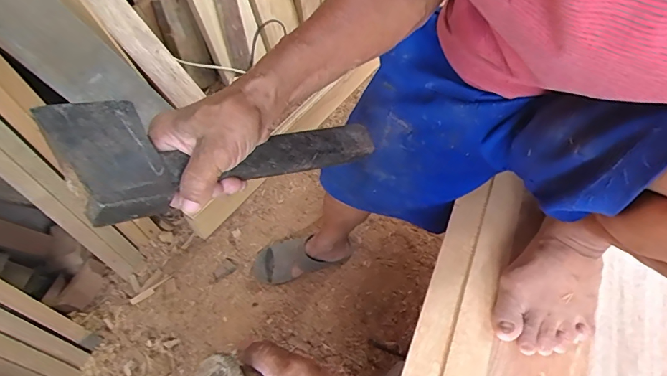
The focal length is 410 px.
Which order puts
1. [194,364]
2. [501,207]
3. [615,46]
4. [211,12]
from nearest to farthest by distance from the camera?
[615,46] < [501,207] < [194,364] < [211,12]

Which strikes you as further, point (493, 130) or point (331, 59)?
point (493, 130)

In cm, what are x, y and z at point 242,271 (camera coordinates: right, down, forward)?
(-25.7, 23.7, 117.0)

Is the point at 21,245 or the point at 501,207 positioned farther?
the point at 21,245

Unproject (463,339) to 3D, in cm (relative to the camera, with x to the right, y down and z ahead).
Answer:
(15.3, 17.8, 48.6)

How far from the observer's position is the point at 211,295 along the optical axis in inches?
44.49

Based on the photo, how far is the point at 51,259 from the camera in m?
1.093

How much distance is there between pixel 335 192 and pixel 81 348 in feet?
2.523

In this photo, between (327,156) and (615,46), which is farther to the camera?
(327,156)

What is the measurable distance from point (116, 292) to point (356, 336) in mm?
670

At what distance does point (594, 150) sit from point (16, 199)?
1.285m

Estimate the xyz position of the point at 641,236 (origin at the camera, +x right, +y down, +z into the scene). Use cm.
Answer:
(19.6, 3.1, 26.3)

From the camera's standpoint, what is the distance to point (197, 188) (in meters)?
0.339

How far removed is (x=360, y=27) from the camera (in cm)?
39.4

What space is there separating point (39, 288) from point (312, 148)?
1003 millimetres

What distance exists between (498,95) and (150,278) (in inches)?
40.96

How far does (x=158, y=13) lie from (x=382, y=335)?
116.1 centimetres

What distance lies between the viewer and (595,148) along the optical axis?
0.280m

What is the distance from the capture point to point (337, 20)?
0.384 metres

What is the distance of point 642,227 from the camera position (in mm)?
256

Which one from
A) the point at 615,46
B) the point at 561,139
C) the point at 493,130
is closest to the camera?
the point at 615,46

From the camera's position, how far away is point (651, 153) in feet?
0.757

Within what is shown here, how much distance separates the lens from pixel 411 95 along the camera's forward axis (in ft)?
1.785
